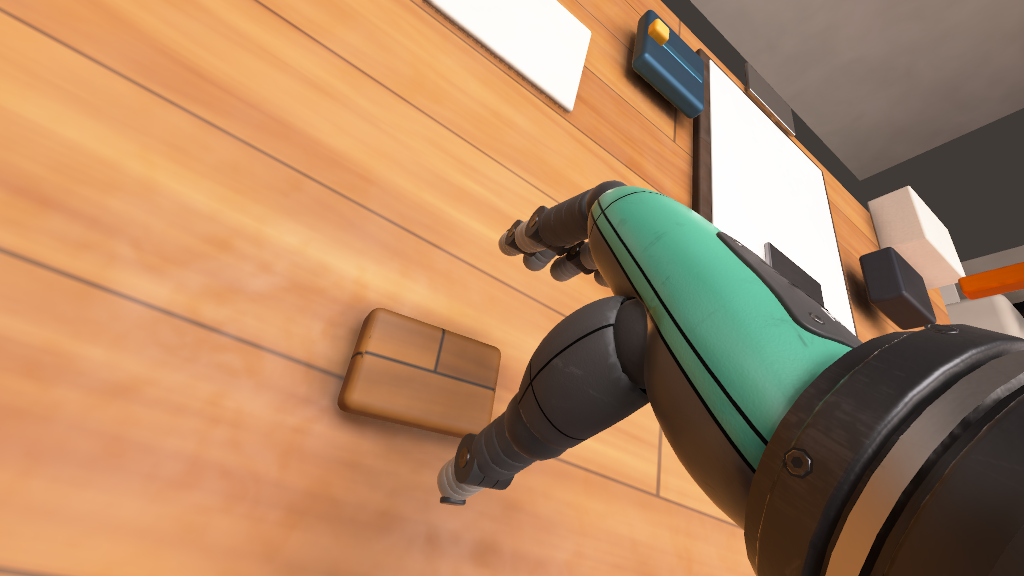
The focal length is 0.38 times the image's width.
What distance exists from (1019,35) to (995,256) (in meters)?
1.52

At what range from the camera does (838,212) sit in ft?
2.77

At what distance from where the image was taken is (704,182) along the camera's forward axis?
0.54 meters

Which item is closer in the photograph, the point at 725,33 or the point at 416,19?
the point at 416,19

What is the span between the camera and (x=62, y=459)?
0.569ft

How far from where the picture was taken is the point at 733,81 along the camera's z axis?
28.48 inches

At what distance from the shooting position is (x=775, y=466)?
0.06 m

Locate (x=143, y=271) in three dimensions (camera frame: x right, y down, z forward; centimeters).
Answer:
(-18.5, -0.8, 20.8)

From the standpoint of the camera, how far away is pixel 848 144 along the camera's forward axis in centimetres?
369.4

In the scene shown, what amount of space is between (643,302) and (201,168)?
0.26 meters

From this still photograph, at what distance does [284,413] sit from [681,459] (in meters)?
0.21

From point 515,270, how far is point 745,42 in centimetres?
387.0

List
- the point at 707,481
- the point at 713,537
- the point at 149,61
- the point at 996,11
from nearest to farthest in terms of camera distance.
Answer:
the point at 707,481 → the point at 149,61 → the point at 713,537 → the point at 996,11

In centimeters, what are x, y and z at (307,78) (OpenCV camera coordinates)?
(-14.5, -14.8, 29.4)

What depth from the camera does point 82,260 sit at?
0.20 meters

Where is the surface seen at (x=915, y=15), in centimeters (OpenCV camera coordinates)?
(275.2, -185.8, 283.3)

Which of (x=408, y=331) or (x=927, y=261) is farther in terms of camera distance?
(x=927, y=261)

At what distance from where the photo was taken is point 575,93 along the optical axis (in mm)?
457

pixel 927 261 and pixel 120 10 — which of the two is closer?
pixel 120 10

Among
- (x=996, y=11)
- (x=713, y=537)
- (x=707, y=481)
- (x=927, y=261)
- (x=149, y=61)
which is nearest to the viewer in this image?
(x=707, y=481)

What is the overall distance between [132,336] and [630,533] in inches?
13.23

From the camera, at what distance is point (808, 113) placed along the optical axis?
354.6 cm

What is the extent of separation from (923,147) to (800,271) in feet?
14.72
